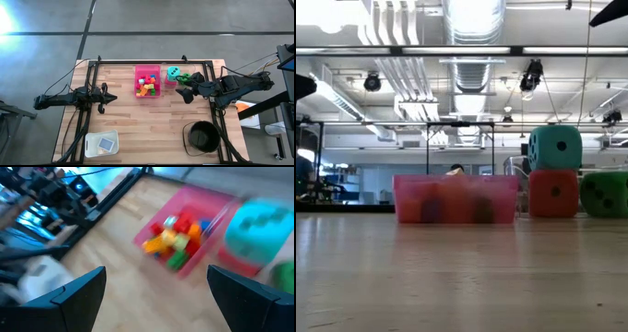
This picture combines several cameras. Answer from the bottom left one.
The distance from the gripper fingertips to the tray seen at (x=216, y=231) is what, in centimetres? around 31.4 cm
